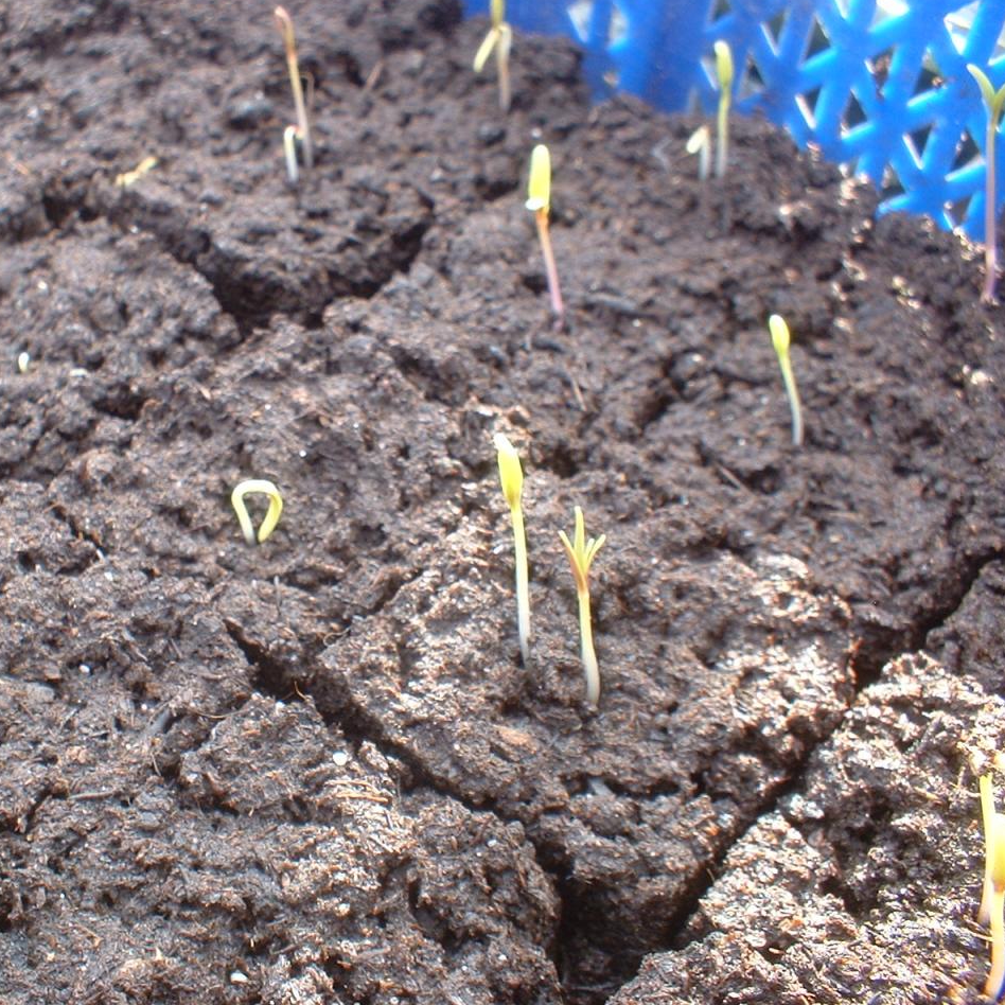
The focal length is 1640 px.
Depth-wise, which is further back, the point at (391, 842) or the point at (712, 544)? the point at (712, 544)
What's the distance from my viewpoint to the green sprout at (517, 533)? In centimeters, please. 20.1 cm
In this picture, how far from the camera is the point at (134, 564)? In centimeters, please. 21.3 cm
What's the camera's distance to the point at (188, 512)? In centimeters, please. 21.8 cm
